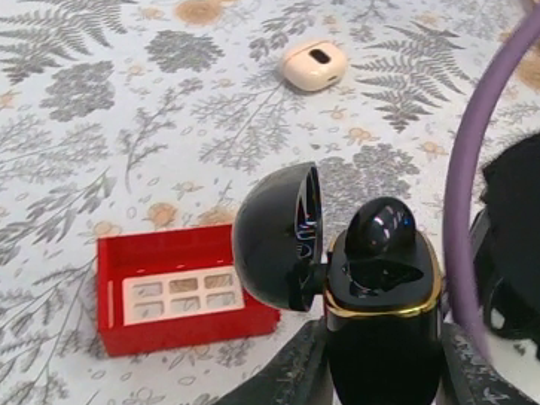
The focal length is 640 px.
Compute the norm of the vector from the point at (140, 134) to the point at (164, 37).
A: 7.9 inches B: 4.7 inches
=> B
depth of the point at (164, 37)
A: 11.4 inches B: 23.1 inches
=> B
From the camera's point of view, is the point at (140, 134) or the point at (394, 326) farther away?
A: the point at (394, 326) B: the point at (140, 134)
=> B
